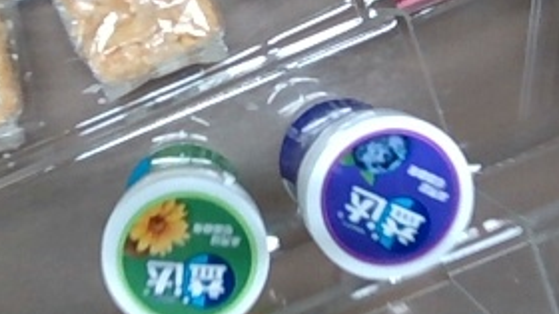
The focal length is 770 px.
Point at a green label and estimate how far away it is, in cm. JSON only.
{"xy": [190, 257], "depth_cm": 24.9}
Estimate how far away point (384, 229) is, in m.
0.248
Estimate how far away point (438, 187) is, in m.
0.245
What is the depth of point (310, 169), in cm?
25.0
